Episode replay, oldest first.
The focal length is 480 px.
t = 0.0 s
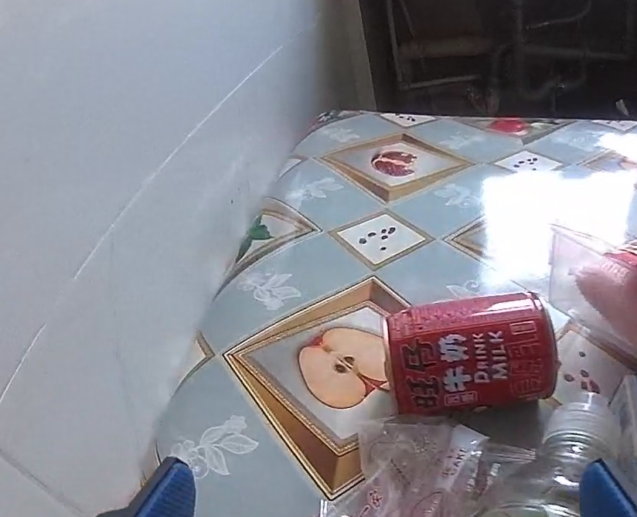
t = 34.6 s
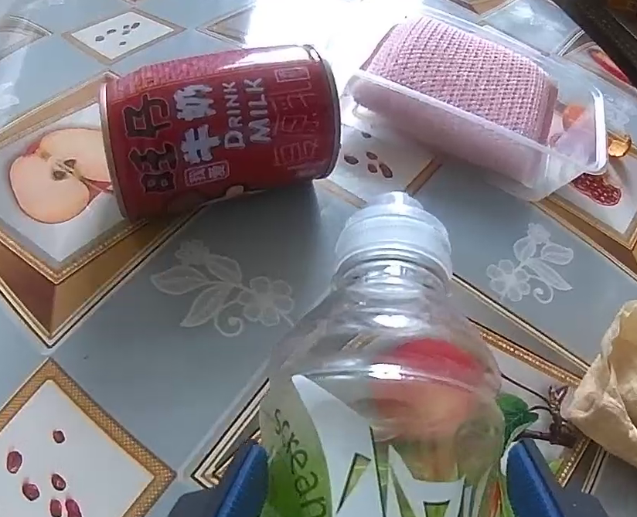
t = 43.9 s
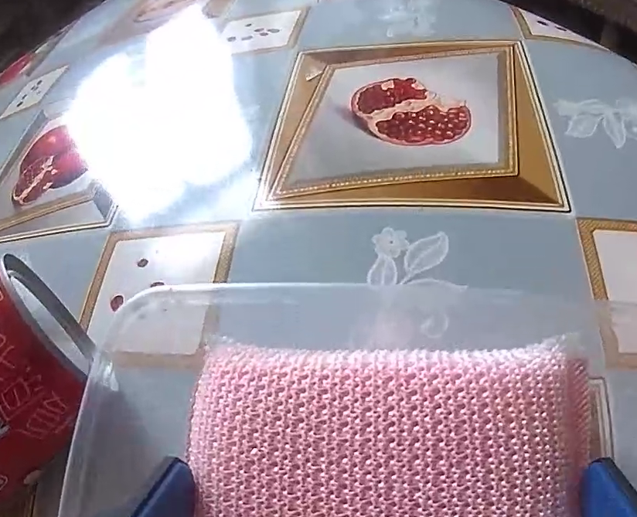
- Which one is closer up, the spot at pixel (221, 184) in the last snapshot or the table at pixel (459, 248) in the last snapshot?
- the table at pixel (459, 248) in the last snapshot
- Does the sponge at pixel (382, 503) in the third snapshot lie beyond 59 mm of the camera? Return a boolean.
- true
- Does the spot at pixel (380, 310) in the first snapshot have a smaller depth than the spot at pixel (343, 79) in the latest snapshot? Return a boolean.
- false
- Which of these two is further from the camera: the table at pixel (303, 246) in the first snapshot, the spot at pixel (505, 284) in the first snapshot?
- the table at pixel (303, 246) in the first snapshot
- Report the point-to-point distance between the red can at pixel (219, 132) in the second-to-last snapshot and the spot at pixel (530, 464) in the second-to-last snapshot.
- 149 mm
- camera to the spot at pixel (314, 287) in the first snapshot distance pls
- 370 mm
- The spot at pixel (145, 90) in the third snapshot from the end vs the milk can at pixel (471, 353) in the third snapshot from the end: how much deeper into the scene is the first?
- 101 mm
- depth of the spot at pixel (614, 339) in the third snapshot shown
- 144 mm
